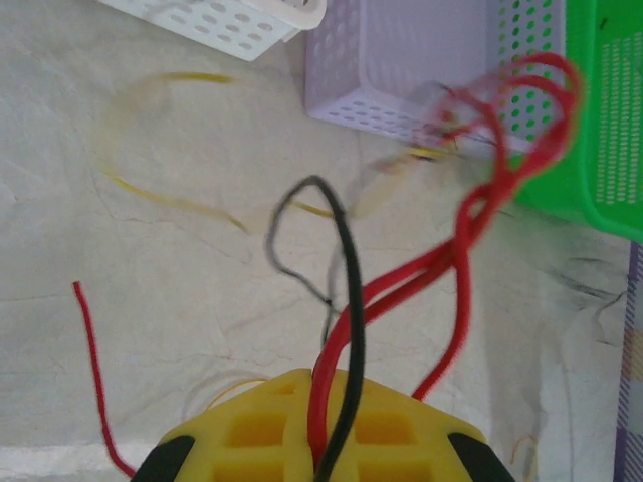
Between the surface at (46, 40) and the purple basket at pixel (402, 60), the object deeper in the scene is the purple basket at pixel (402, 60).
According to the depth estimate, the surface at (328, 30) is 28 cm from the camera.
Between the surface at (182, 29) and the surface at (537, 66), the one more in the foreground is the surface at (182, 29).
